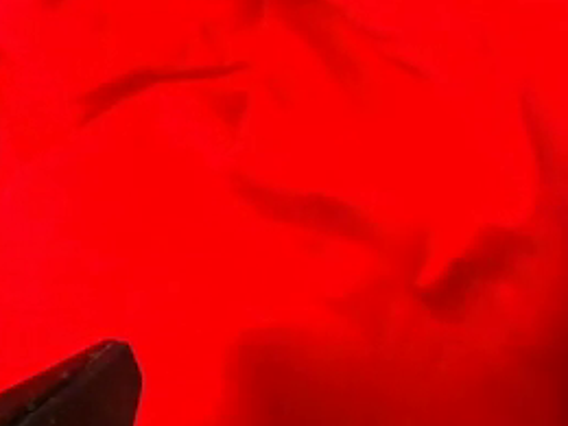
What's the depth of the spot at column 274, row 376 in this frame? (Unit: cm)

Depth: 16.1 centimeters.

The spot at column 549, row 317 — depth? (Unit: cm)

About 14.8 centimeters from the camera.

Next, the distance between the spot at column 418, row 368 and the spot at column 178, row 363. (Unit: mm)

Around 46 millimeters.

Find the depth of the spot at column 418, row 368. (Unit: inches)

Roughly 6.2 inches from the viewpoint.

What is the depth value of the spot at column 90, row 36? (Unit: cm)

It's roughly 18.7 centimeters from the lens.

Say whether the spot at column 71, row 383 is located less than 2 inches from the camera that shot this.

no

